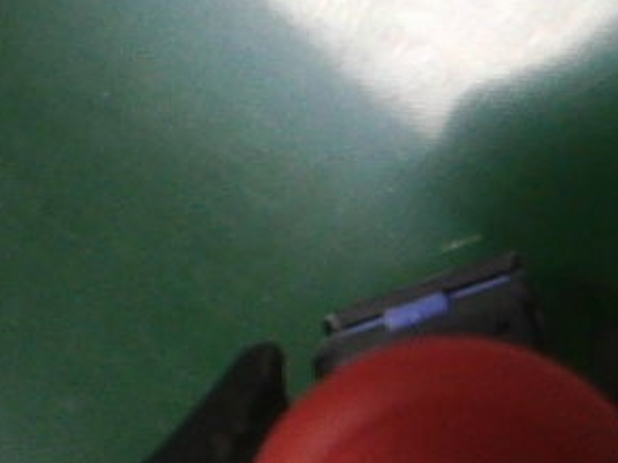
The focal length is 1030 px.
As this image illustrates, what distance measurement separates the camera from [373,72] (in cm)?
17.0

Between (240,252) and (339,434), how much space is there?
0.10 metres

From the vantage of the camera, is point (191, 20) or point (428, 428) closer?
point (428, 428)

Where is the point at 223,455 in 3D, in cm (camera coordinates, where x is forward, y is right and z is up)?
(9.3, -0.7, -1.9)

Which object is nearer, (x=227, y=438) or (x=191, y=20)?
(x=227, y=438)

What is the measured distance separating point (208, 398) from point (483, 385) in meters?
0.03

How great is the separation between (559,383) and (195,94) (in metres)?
0.11

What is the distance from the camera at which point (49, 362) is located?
191mm

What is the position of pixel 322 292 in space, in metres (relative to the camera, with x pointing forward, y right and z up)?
(0.177, 0.002, -0.010)

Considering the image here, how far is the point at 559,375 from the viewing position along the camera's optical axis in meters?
0.09

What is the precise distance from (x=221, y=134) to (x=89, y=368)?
0.05 metres

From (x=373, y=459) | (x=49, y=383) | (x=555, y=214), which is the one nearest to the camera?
(x=373, y=459)

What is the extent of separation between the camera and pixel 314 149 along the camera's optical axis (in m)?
0.17

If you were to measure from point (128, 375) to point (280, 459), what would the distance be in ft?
0.33

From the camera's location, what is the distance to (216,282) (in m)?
0.18

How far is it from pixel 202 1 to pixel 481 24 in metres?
0.05

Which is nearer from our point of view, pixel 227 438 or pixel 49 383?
pixel 227 438

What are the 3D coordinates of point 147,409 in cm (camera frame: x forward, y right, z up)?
(18.7, -2.7, -3.0)

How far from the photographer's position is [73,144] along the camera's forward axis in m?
0.18

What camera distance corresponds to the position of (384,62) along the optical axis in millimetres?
169

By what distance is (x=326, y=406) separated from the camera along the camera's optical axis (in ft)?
0.29

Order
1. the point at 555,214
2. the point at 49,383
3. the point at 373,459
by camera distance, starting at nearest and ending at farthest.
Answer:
the point at 373,459, the point at 555,214, the point at 49,383

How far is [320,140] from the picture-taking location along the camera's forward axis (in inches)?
6.82
